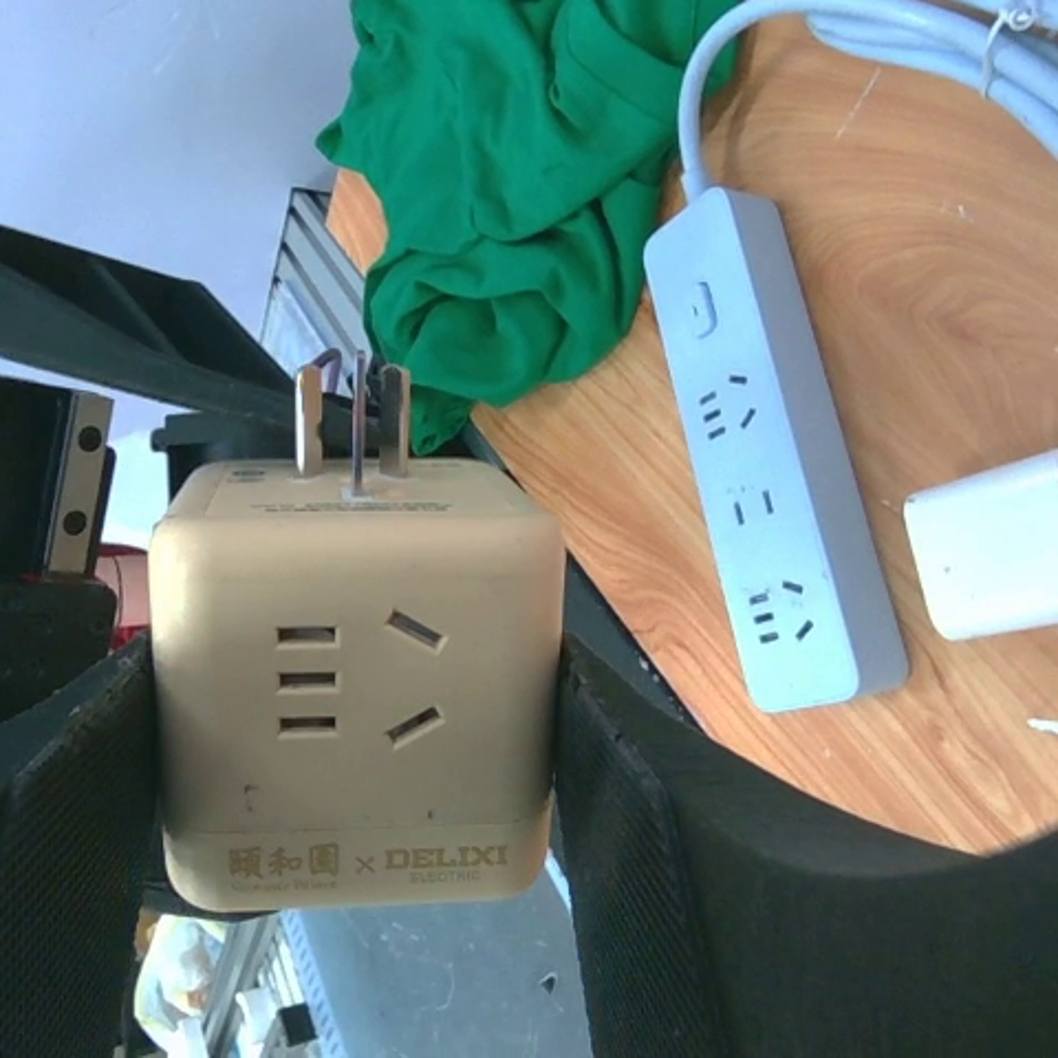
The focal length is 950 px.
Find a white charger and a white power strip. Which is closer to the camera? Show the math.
White charger: pixel (1030, 549), depth ≈ 23.0 cm
White power strip: pixel (783, 508), depth ≈ 29.6 cm
Compare the depths: 23.0 < 29.6
Answer: white charger
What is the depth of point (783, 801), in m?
0.08
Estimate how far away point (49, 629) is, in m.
0.21
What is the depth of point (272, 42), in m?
0.65
